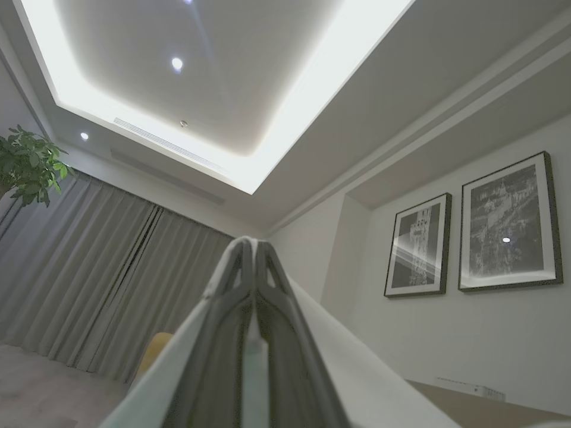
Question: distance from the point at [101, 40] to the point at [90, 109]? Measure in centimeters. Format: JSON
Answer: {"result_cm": 99}

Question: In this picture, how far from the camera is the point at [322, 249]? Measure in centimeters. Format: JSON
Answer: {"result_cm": 238}

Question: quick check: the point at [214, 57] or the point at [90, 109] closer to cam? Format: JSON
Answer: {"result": "point at [214, 57]"}

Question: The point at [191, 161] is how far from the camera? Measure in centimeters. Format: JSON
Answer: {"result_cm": 313}

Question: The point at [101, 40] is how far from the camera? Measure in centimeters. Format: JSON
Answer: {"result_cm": 212}

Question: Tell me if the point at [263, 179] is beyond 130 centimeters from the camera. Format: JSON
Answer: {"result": true}

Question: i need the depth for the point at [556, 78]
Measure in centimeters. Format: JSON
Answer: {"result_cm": 130}

